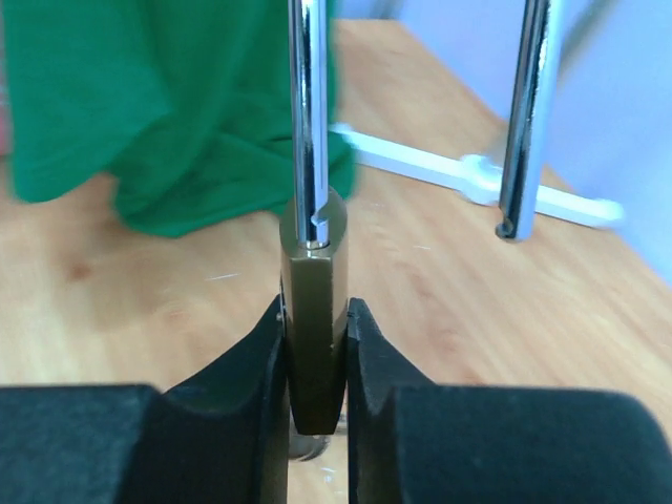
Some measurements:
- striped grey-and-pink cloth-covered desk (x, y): not visible
- distant one of the spot at pixel <597, 103>, the spot at pixel <6, 374>: the spot at pixel <597, 103>
